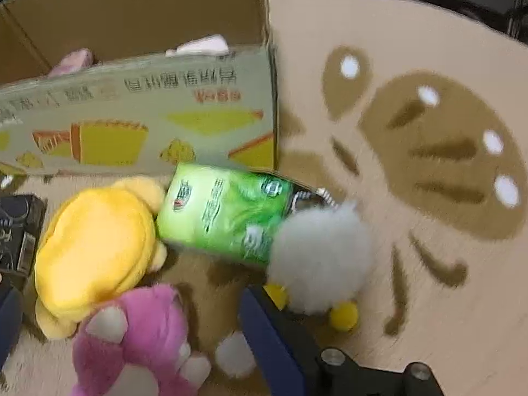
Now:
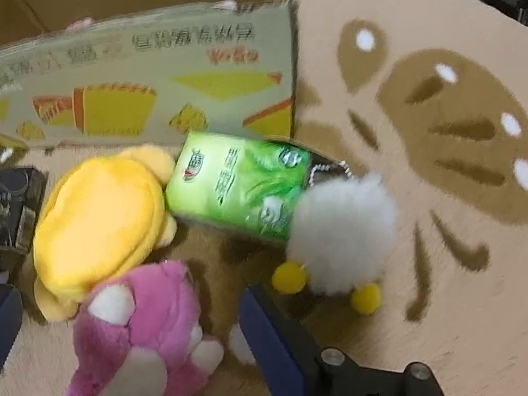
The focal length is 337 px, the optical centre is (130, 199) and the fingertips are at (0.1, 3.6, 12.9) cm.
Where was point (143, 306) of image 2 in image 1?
[135, 326]
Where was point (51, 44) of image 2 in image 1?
[50, 84]
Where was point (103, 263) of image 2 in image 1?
[99, 287]
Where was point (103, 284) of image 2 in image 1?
[99, 306]
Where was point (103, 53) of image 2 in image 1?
[98, 93]
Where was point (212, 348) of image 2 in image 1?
[200, 363]
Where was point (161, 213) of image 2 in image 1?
[152, 241]
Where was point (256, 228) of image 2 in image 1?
[239, 254]
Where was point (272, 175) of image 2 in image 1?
[255, 204]
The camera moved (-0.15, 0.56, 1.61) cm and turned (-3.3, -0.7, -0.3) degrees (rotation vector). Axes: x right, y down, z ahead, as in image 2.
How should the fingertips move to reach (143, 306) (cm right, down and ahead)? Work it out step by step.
In image 1: (135, 326)
Lens distortion: small
Corrected for the turn = (135, 326) rotated by (3.3, 0.7, 0.3) degrees = (138, 304)
Shift in x = 138 - 143 = -5 px, too small to triangulate
Estimated depth: about 14.0 cm
Right of the camera: about 0.6 cm
Down from the camera: about 4.6 cm
Offset = (right, down, depth) - fingertips = (0.6, 4.6, 14.0) - (0.1, 3.6, 12.9) = (0.5, 1.0, 1.1) cm
Between the fingers? maybe
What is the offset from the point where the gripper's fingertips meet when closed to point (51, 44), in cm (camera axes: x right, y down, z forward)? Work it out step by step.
In image 1: (50, 84)
Lens distortion: too large to triangulate
Estimated depth: about 15.5 cm
Right of the camera: about -4.0 cm
Down from the camera: about -7.9 cm
Offset = (right, down, depth) - fingertips = (-4.0, -7.9, 15.5) - (0.1, 3.6, 12.9) = (-4.1, -11.5, 2.6) cm
Between the fingers? no
